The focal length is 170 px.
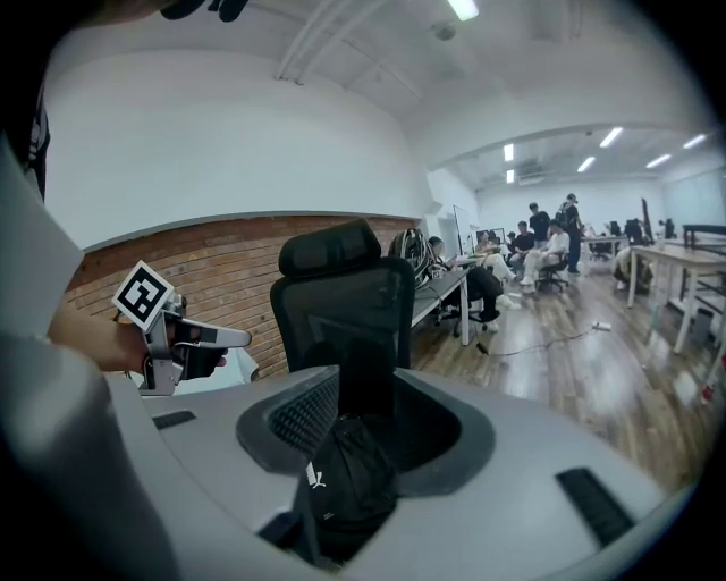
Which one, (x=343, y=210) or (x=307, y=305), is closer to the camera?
(x=307, y=305)

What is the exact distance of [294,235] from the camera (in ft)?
3.722

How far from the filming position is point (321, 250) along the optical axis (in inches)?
21.30

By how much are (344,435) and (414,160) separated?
9.406ft

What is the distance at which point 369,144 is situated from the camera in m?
1.497

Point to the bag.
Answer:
[346,482]

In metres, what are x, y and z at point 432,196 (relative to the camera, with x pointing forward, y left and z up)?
(2.013, -0.899, 1.198)

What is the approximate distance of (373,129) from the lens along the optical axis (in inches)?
61.26

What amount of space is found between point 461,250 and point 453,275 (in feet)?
6.262

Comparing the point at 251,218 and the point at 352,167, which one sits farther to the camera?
the point at 352,167

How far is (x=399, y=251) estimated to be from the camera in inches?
43.14

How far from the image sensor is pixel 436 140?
5.686ft

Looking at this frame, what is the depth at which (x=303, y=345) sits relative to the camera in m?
0.561

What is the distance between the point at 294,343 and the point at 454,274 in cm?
131.1

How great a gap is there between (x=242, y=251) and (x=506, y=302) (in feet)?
6.907

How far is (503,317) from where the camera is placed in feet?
5.822

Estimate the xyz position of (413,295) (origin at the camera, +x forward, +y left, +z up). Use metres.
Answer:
(0.495, -0.145, -0.024)

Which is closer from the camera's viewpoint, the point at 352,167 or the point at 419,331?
the point at 352,167
